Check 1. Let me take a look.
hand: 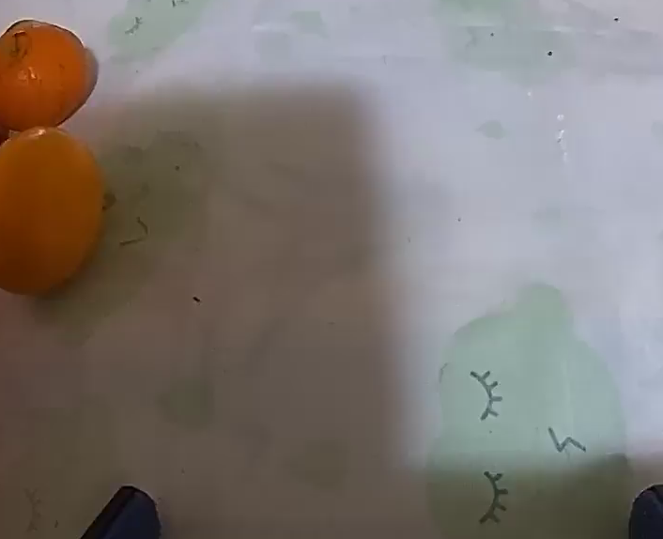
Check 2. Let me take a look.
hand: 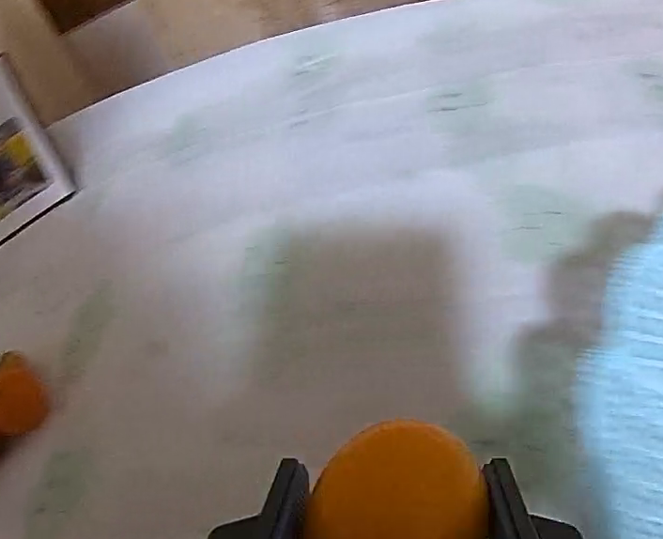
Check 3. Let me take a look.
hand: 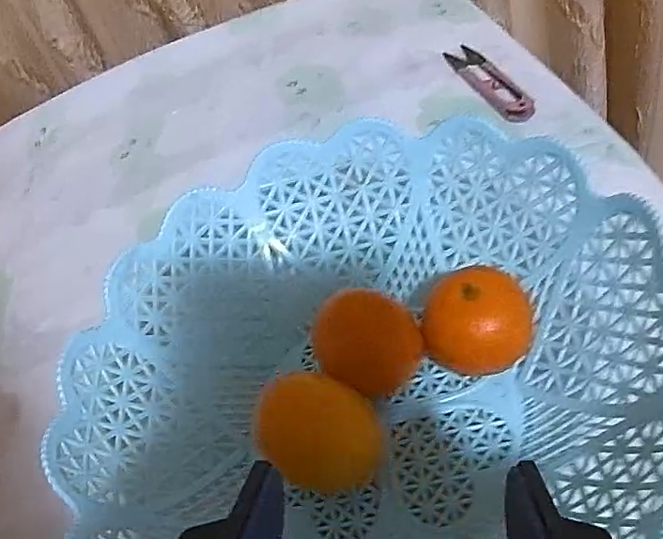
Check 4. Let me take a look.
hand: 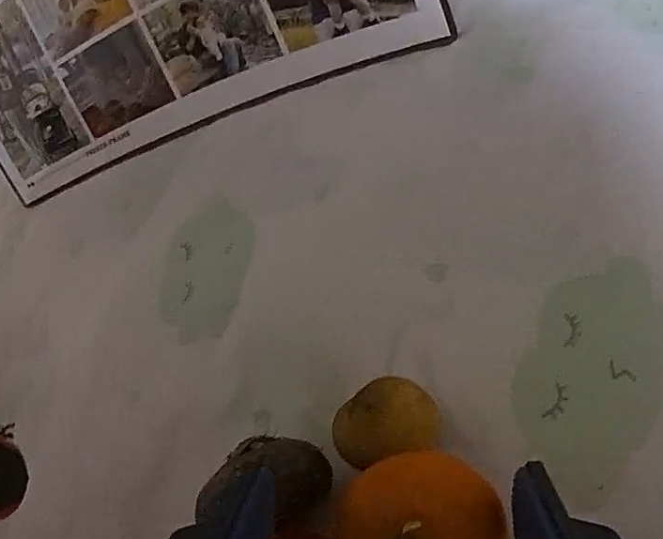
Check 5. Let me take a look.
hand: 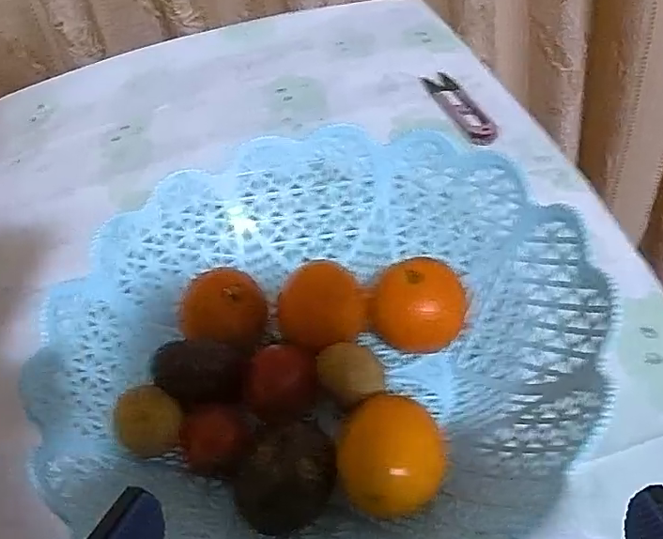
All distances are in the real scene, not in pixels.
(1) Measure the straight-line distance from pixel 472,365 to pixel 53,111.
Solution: Roughly 47 centimetres in a straight line.
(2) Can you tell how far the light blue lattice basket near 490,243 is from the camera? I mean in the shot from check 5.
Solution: 23 centimetres.
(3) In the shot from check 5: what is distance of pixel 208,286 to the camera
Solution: About 23 centimetres from the camera.
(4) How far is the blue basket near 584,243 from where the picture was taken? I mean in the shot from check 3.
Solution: Roughly 19 centimetres.
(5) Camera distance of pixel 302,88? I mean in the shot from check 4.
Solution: I'd say 29 centimetres.
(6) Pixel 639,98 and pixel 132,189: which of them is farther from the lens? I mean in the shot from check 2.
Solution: The farther one is pixel 132,189.
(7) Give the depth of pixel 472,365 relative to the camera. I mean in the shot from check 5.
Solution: Around 22 centimetres.
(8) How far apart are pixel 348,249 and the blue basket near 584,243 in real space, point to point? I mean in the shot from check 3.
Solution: Close to 10 centimetres.
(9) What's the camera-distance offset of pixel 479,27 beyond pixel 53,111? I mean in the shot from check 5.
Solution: About 26 centimetres further away.
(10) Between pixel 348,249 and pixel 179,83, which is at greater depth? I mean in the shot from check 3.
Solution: I think pixel 179,83.
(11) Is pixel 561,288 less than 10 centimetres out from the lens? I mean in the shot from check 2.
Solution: no
